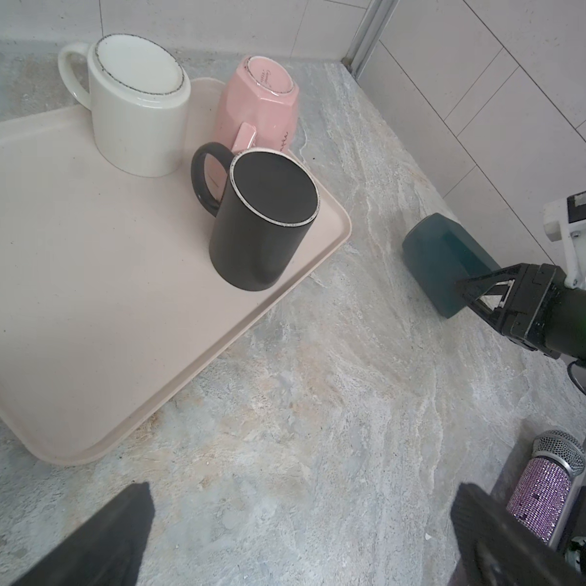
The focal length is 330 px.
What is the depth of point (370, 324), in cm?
38.2
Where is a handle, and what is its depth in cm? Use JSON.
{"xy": [216, 149], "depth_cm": 28.1}
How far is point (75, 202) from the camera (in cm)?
29.3
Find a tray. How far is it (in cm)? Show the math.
Location: (40, 255)
Opposite edges: (4, 122), (212, 359)
Span in pixels = sqrt((212 - 4)^2 + (359 - 122)^2) = 315 px
True span: about 27.1 cm
Depth = focal length * true span / span in pixels = 330 * 27.1 / 315 = 28.4 cm
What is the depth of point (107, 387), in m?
0.25
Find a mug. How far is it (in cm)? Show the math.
Location: (134, 100)
Opposite edges: (92, 122), (186, 74)
Span in pixels = sqrt((186 - 92)^2 + (122 - 74)^2) = 106 px
True span: about 9.3 cm
Depth = focal length * true span / span in pixels = 330 * 9.3 / 106 = 29.0 cm
